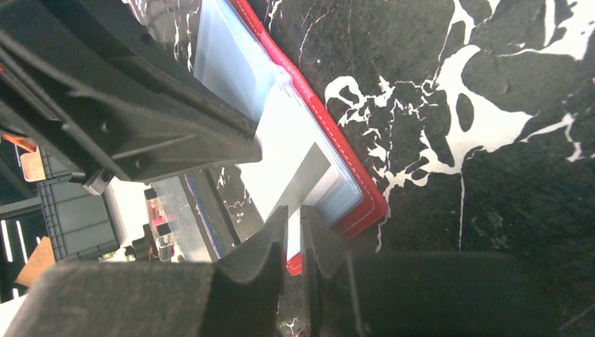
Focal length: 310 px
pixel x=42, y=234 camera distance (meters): 2.302
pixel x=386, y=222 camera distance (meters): 0.119
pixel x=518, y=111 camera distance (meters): 0.072
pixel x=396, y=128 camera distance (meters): 0.102
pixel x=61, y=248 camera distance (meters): 1.944
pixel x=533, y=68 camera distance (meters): 0.067
